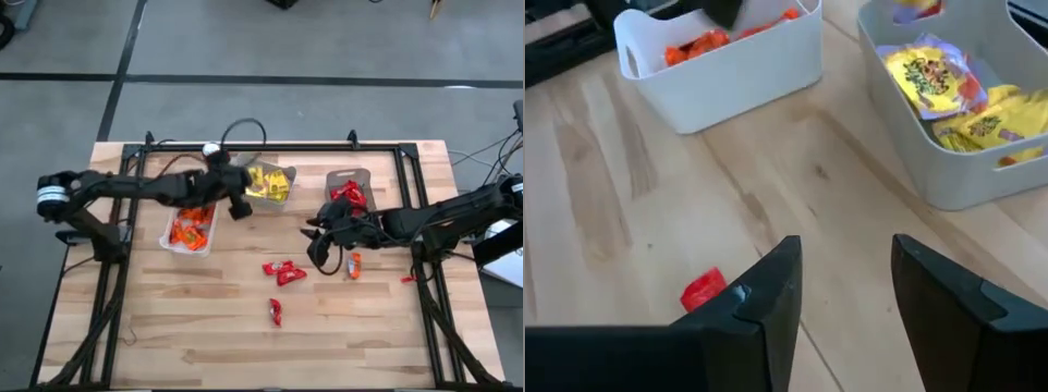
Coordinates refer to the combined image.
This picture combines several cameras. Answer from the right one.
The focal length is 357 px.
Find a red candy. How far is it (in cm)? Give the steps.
Location: (704, 289)
Opposite edges: (682, 302), (722, 276)
Size in pixels = sqrt((722 - 682)^2 + (302 - 276)^2) = 48 px
Actual size ≈ 3.4 cm
Depth = focal length * actual size / size in pixels = 357 * 3.4 / 48 = 25.3 cm
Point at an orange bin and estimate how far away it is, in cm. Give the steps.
Location: (726, 55)
Opposite edges: (622, 74), (821, 58)
Size in pixels = sqrt((821 - 622)^2 + (74 - 58)^2) = 200 px
Actual size ≈ 18.6 cm
Depth = focal length * actual size / size in pixels = 357 * 18.6 / 200 = 33.2 cm
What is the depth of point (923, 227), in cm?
27.7
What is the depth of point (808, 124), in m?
0.36
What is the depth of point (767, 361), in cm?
6.1
